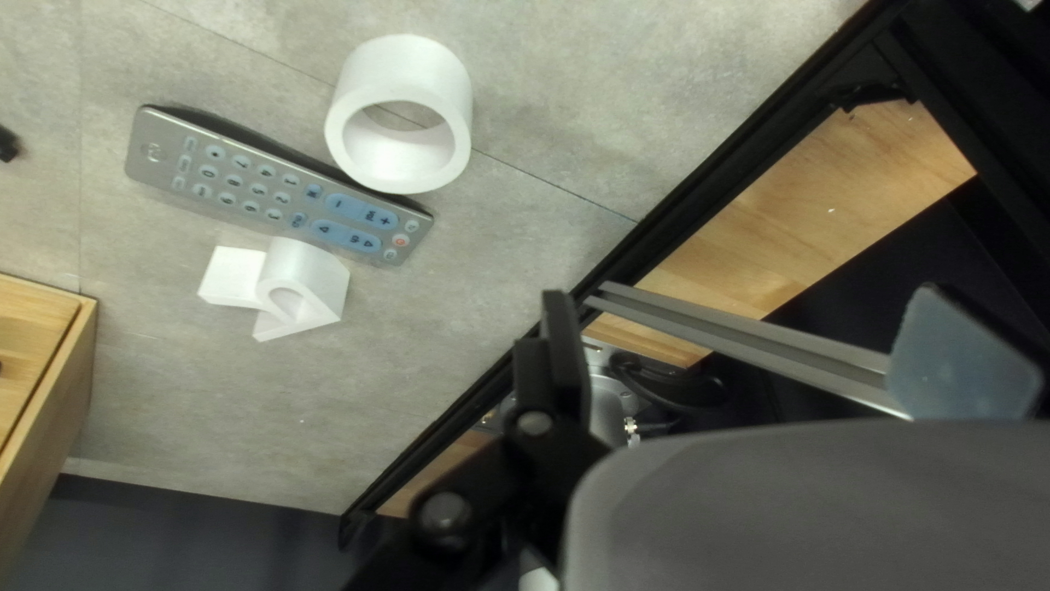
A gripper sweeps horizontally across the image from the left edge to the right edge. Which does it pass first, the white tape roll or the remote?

the remote

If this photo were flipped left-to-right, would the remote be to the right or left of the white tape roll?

right

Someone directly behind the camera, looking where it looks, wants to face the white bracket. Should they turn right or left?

left

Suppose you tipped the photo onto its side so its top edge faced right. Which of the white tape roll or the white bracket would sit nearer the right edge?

the white tape roll

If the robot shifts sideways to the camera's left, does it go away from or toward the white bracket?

toward

